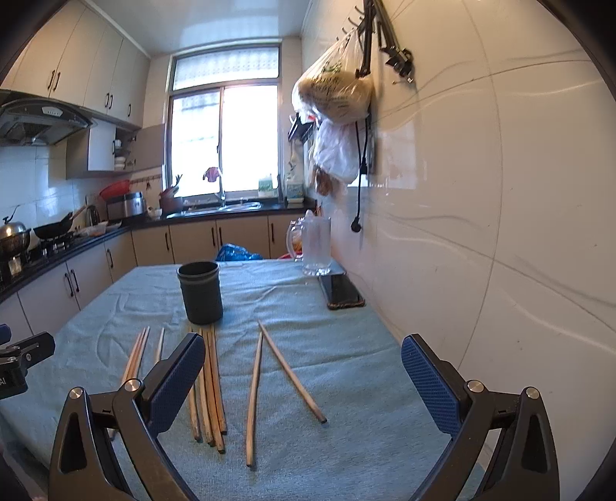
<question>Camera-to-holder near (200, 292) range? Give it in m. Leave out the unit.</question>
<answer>0.39</answer>
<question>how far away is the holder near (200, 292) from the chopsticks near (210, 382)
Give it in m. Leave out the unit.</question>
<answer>0.17</answer>
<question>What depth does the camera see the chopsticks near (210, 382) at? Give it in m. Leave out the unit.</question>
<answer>0.27</answer>
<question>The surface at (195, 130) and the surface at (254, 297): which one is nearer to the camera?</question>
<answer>surface at (254, 297)</answer>
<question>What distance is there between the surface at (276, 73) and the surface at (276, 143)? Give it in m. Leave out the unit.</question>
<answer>0.82</answer>
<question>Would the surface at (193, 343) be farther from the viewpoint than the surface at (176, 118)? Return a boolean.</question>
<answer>false</answer>
